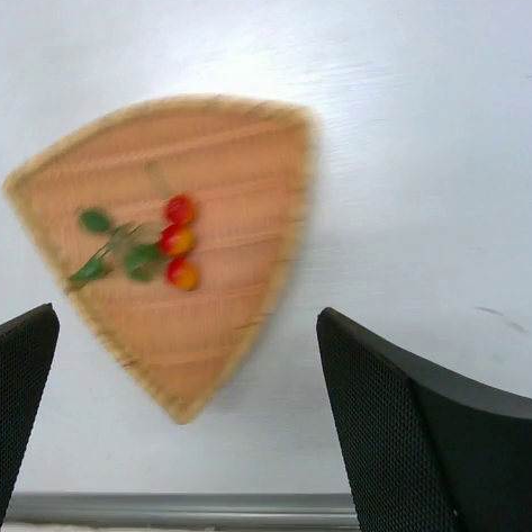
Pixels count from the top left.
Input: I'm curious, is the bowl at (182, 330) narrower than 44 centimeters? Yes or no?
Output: Yes
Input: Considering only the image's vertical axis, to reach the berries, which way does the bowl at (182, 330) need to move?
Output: up
